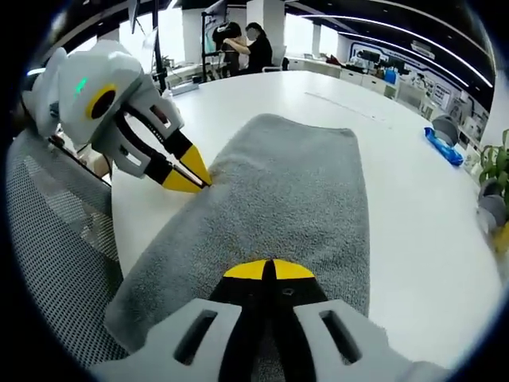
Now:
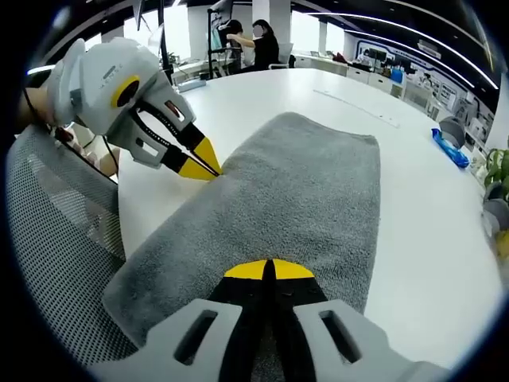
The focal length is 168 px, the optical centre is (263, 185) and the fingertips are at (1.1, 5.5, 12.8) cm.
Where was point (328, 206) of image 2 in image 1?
[317, 201]
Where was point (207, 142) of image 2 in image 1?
[194, 150]
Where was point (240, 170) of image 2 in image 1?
[226, 174]
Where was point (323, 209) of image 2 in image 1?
[313, 205]
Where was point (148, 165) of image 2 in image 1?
[132, 175]
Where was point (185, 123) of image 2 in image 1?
[171, 130]
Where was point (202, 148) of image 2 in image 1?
[189, 156]
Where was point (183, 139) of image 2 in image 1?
[169, 147]
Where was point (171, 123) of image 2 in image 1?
[156, 130]
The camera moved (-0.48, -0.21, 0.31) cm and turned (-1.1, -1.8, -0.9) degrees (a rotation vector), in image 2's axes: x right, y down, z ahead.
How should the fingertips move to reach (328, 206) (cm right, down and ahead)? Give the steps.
In image 1: (317, 201)
Lens distortion: small
With the camera's turn undone = (317, 201) rotated by (1.1, 1.8, 0.9) degrees = (323, 199)
Shift in y = 199 - 206 = -7 px, too small to triangulate
Estimated depth ≈ 15.2 cm
Right of the camera ≈ 6.1 cm
Down from the camera ≈ 2.0 cm
Offset = (right, down, depth) - fingertips = (6.1, 2.0, 15.2) - (1.1, 5.5, 12.8) = (5.0, -3.5, 2.4) cm
Would closing now pinch that exact spot? no
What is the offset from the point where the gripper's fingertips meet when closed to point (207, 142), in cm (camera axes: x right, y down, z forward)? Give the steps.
In image 1: (194, 150)
Lens distortion: small
With the camera's turn undone = (194, 150) rotated by (1.1, 1.8, 0.9) degrees = (200, 146)
Shift in x = 200 - 207 = -7 px, too small to triangulate
Estimated depth ≈ 16.6 cm
Right of the camera ≈ -6.0 cm
Down from the camera ≈ -4.5 cm
Offset = (right, down, depth) - fingertips = (-6.0, -4.5, 16.6) - (1.1, 5.5, 12.8) = (-7.1, -10.0, 3.8) cm
Would closing now pinch that exact spot? no
